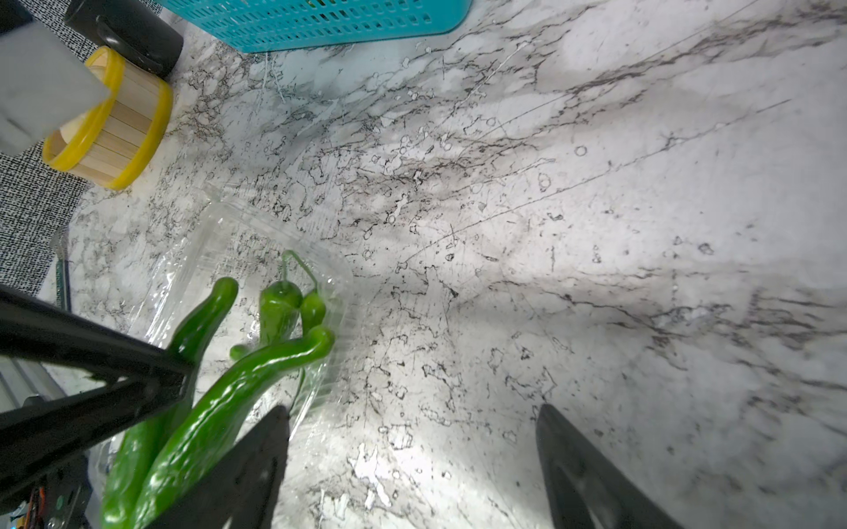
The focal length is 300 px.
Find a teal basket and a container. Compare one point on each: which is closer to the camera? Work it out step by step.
Teal basket: pixel (254, 24), depth ≈ 27.4 cm
Container: pixel (104, 146), depth ≈ 36.5 cm
Depths: 27.4 < 36.5
Answer: teal basket
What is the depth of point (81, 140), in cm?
35.0
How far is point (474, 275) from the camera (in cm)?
16.2
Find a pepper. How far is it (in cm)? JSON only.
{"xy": [145, 437], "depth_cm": 11.5}
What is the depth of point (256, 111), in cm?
30.9
